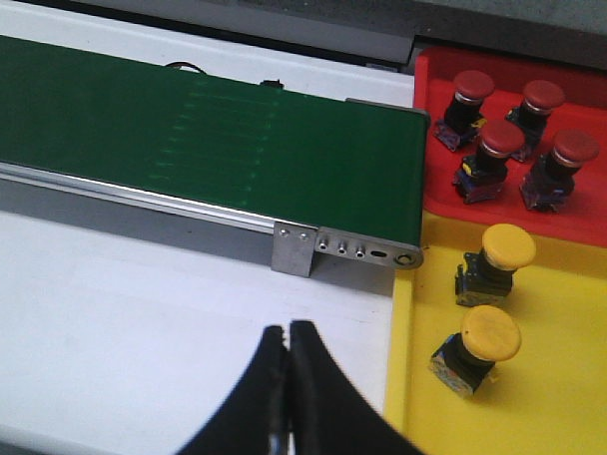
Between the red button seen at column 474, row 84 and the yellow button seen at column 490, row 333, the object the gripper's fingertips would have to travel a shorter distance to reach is the yellow button.
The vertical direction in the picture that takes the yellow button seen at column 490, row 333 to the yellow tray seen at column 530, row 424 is down.
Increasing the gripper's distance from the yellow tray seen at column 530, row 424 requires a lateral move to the left.
